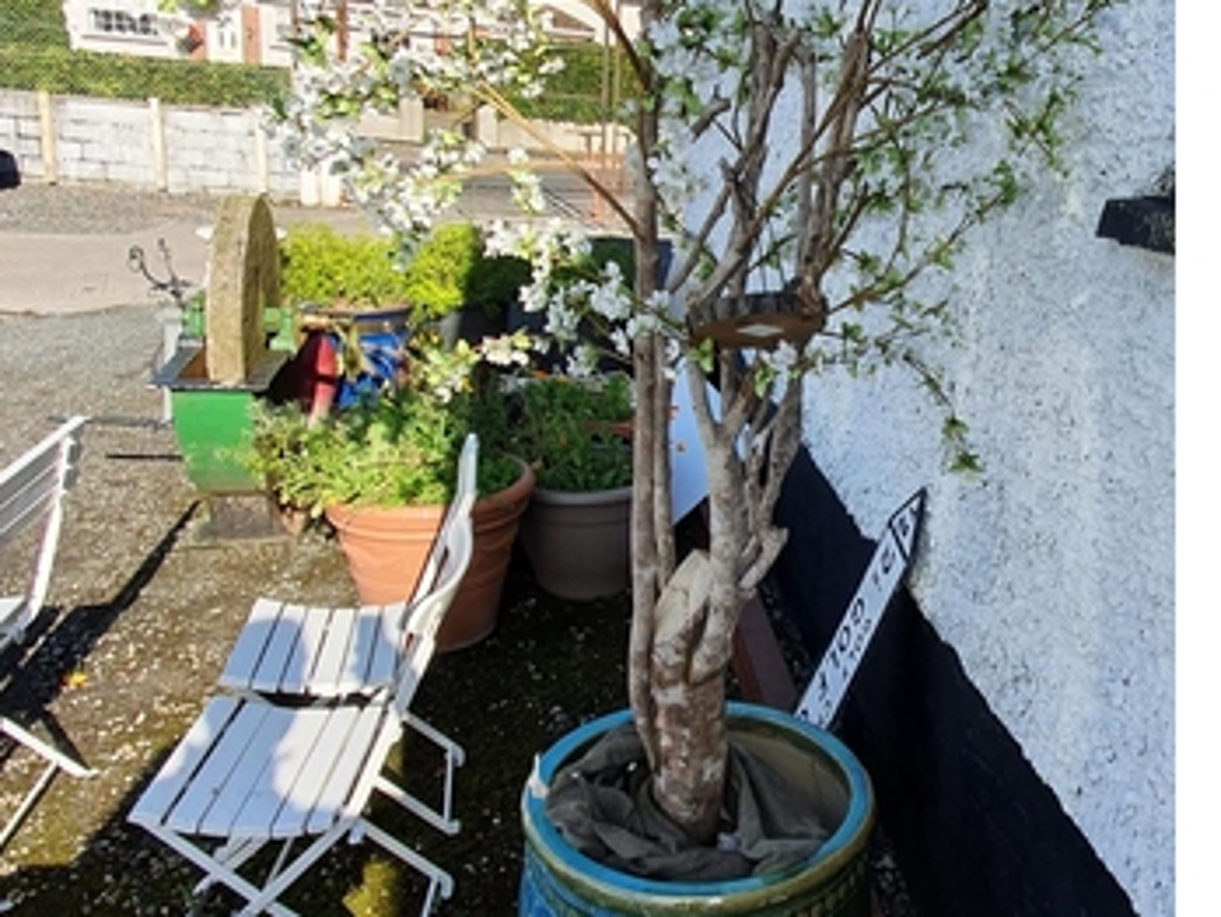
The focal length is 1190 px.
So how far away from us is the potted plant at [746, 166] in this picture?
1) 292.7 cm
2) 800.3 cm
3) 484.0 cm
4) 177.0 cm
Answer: 4
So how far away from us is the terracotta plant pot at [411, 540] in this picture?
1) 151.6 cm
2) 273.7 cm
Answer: 2
